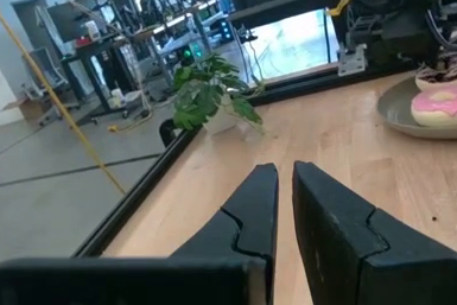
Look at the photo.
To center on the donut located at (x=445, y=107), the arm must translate right.
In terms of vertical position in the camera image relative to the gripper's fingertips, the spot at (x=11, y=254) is further down.
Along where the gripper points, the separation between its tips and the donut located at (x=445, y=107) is 12.2 inches.
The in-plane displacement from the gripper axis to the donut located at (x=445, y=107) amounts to 8.5 inches to the right and 3.8 inches down.
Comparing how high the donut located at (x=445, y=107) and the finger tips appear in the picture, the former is higher.
